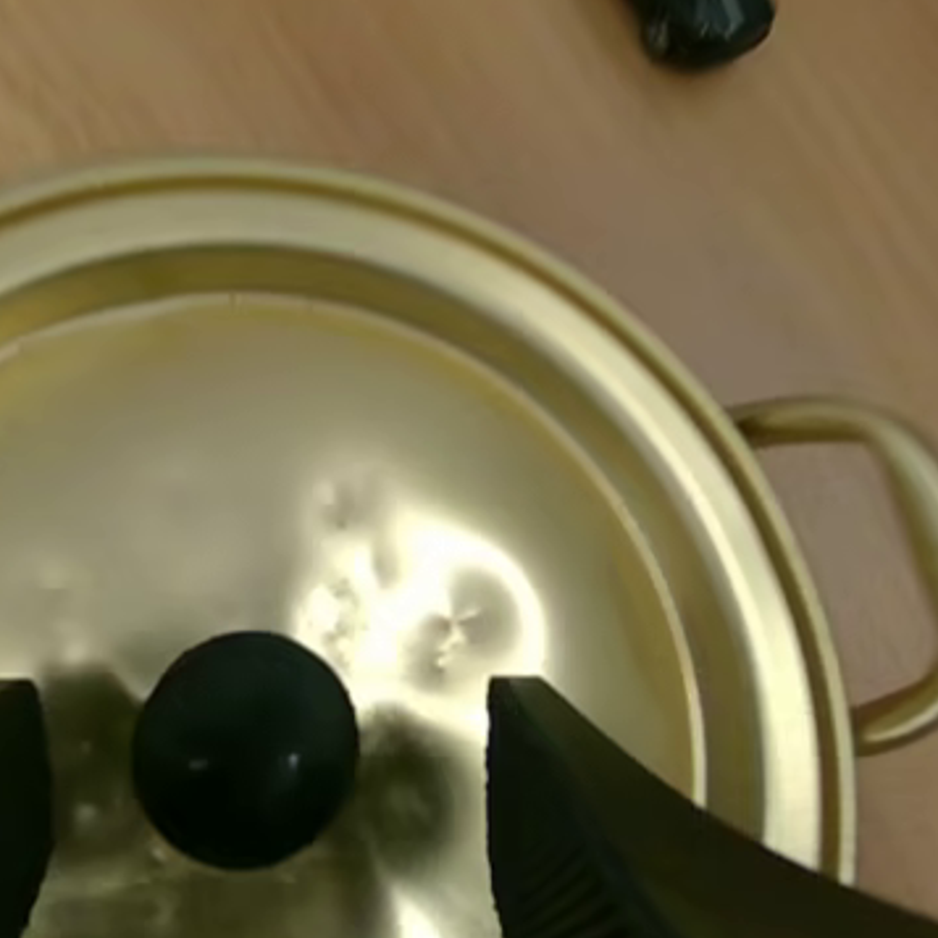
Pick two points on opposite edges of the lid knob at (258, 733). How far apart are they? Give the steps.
True span ≈ 2.7 cm
Endpoints: (179, 852), (312, 653)
Span in the image = √((312 - 179)² + (852 - 653)²) = 239 px
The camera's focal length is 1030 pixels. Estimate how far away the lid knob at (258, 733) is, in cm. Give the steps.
Depth = focal length × true span / span in the image = 1030 × 2.7 / 239 = 11.6 cm
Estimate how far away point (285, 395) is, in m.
0.154
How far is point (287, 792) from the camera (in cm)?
11.4
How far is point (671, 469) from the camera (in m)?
0.155
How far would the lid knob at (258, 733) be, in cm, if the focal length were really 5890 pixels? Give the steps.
Depth = focal length × true span / span in the image = 5890 × 2.7 / 239 = 66.5 cm
